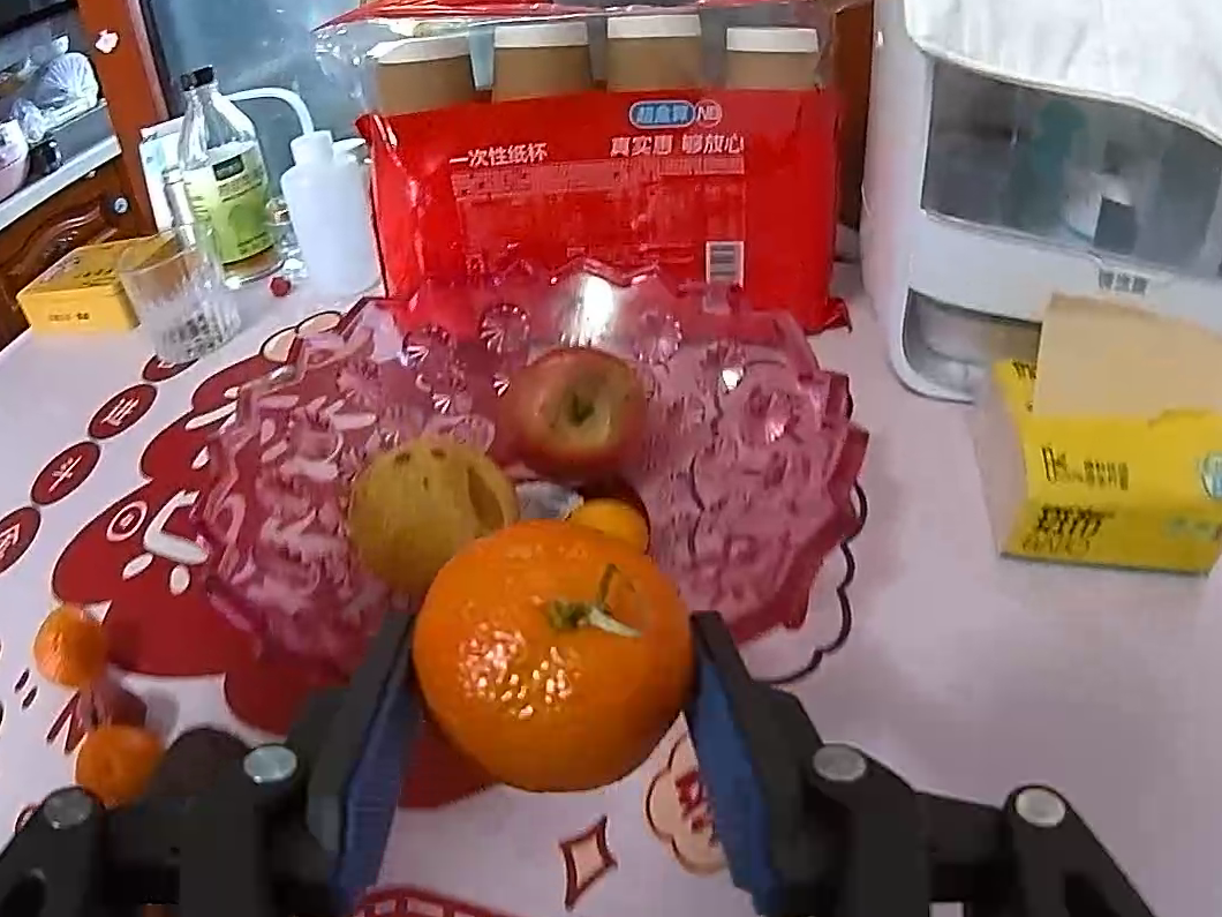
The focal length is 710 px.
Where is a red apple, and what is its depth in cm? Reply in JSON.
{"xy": [571, 413], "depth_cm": 30.9}
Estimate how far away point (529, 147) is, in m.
0.362
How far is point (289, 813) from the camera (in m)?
0.068
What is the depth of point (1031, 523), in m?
0.255
